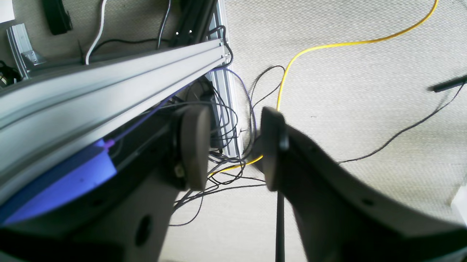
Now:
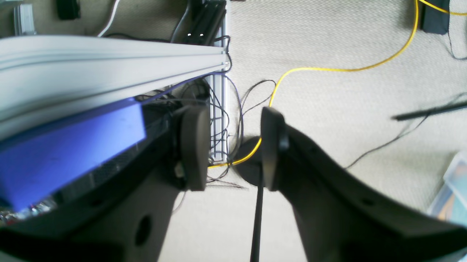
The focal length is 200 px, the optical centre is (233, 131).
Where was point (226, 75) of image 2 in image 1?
[228, 68]
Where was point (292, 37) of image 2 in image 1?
[298, 12]
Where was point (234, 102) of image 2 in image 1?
[242, 95]
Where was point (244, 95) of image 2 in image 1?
[251, 86]
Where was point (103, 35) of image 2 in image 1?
[95, 46]
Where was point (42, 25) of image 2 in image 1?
[38, 43]
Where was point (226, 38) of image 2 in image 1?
[221, 28]
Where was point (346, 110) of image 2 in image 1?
[371, 87]
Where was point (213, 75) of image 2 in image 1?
[214, 71]
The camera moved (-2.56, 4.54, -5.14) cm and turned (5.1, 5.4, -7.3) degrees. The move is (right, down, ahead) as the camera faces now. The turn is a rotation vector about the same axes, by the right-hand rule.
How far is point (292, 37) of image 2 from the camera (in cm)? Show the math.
Match in image 1: (298, 12)
Lens distortion: small
Corrected for the turn = (298, 12) rotated by (-5.1, -5.4, 7.3) degrees = (288, 45)
Shift in y = 45 − 37 = 8 px, too small to triangulate
Depth by eye ≈ 62.5 cm
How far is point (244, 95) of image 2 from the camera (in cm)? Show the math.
Match in image 1: (251, 86)
Lens distortion: small
Corrected for the turn = (251, 86) rotated by (-5.1, -5.4, 7.3) degrees = (236, 106)
Shift in y = 106 − 95 = 11 px
Pixels from centre = 106 − 131 = -25 px
Depth = (focal length × move down − pixels from centre × move ahead) / shift = (200 × 4.54 − (-25) × (-5.14)) / 11 = (908 − 128.5) / 11 = 779.5 / 11 = 70.9 cm
